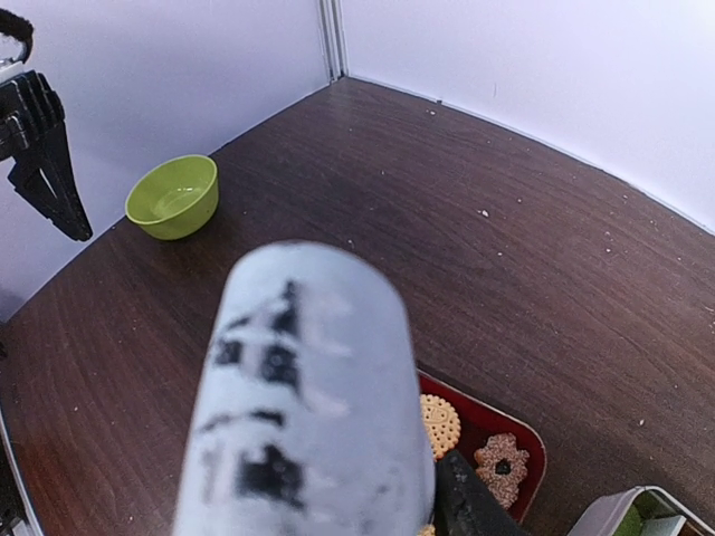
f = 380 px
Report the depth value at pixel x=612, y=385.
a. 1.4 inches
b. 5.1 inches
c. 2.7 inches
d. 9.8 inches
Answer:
d
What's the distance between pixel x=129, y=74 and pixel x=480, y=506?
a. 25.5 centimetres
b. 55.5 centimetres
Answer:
b
